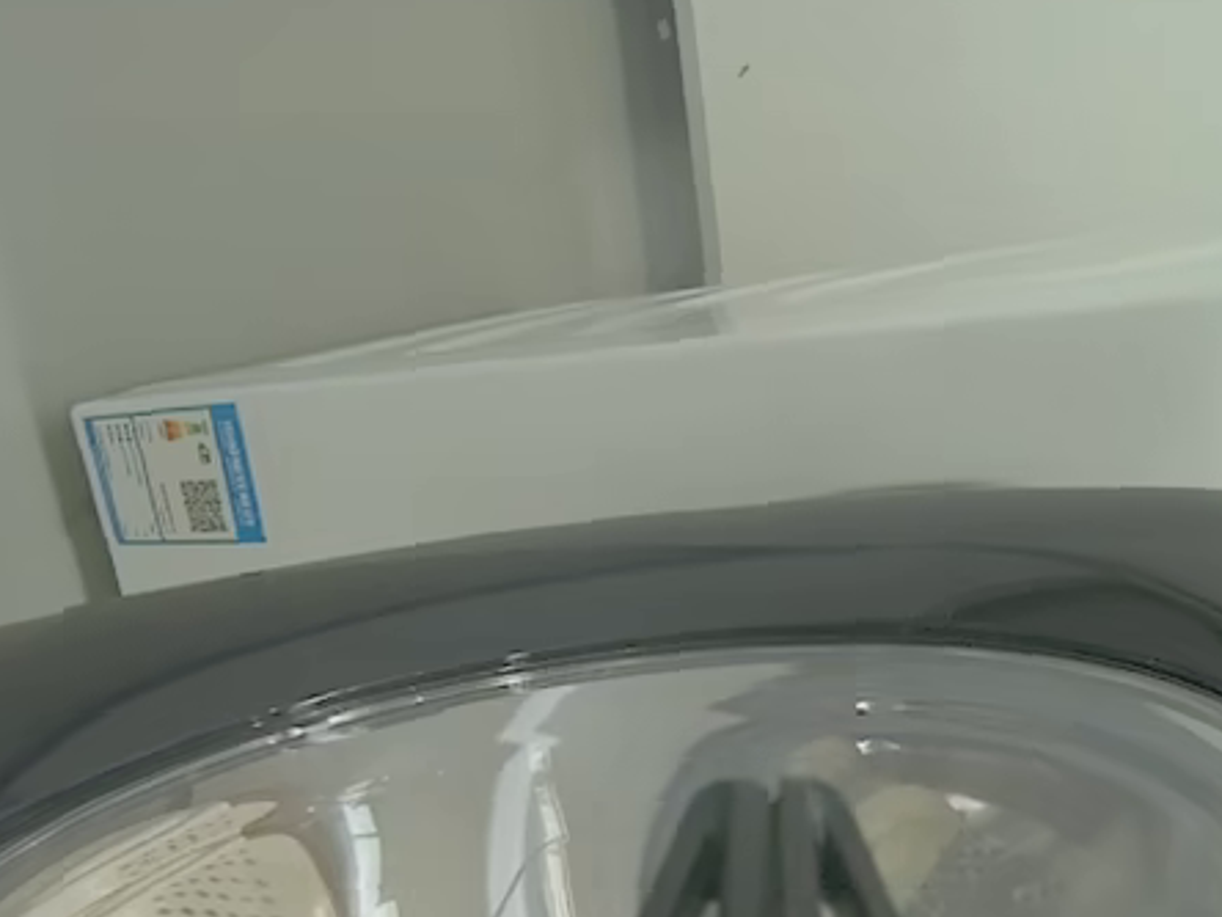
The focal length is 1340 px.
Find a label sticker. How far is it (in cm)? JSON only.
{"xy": [174, 472], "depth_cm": 66.2}
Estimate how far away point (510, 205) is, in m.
1.003
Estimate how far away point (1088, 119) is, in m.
0.943
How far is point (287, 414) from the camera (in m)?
0.627
